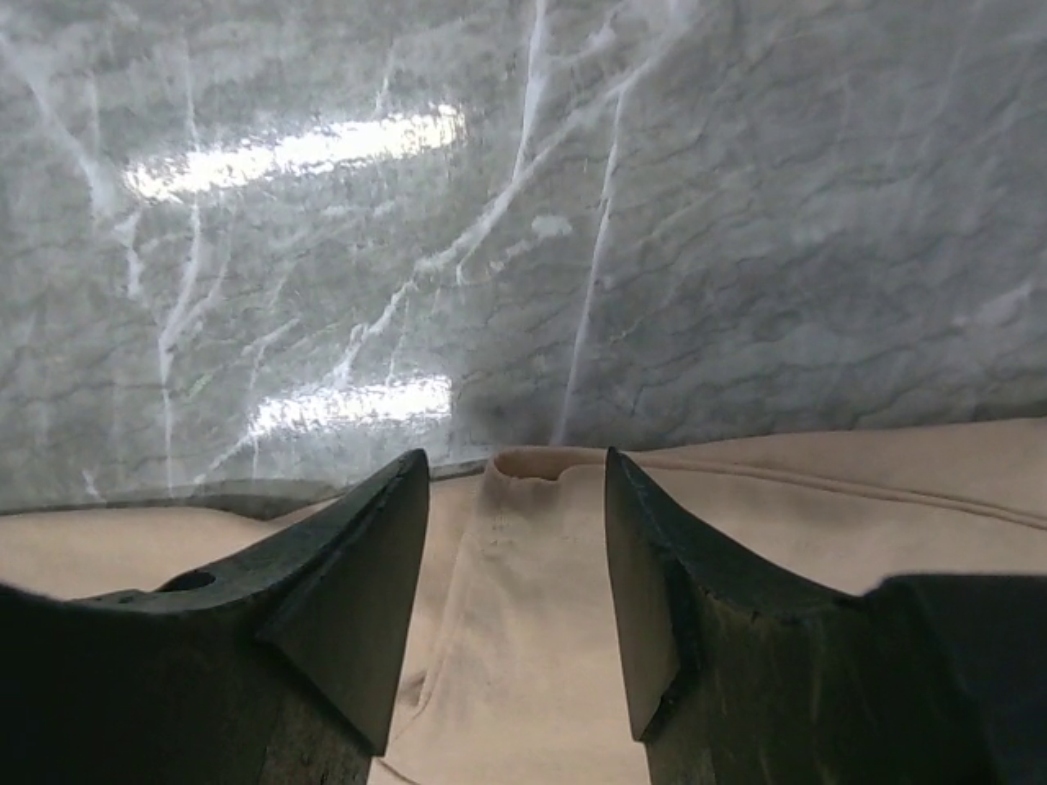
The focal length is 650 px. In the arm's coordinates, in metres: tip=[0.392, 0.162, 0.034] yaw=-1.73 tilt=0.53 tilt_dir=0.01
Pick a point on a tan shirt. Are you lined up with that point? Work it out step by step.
Tan shirt: at (540, 556)
Where the gripper would land: (525, 431)
Offset right in the picture ≈ 0.005 m
Offset up in the picture ≈ -0.031 m
Picture right, in the arm's axes = (cos(yaw), sin(yaw)) = (cos(-1.73), sin(-1.73)) = (-0.159, -0.987)
Picture up, in the arm's axes = (-sin(yaw), cos(yaw)) = (0.987, -0.159)
Move = offset right · picture right + offset up · picture up = 0.005 · (-0.159, -0.987) + (-0.031) · (0.987, -0.159) = (-0.031, 0.000) m
Goal = tip + move = (0.392, 0.162) + (-0.031, 0.000) = (0.361, 0.162) m
Distance to move = √((-0.031)² + 0.000²) = 0.031 m
Lined up (within 0.02 m)? 0.031 ≥ 0.02, so no
